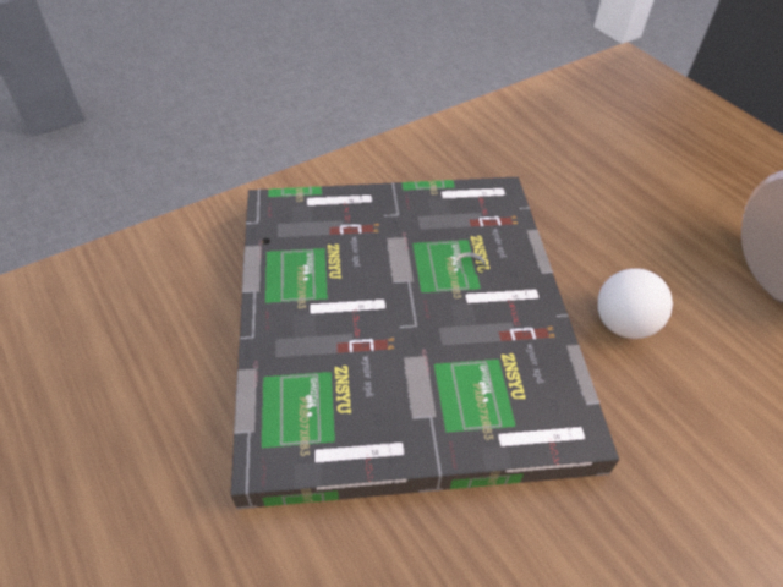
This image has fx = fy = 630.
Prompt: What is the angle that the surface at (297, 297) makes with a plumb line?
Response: 90 degrees

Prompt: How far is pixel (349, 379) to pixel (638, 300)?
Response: 16.2cm

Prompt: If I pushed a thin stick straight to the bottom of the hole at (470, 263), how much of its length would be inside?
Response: 0.3cm

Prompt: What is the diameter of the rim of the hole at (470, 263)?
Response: 1.8cm

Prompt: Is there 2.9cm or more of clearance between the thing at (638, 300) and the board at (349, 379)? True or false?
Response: False

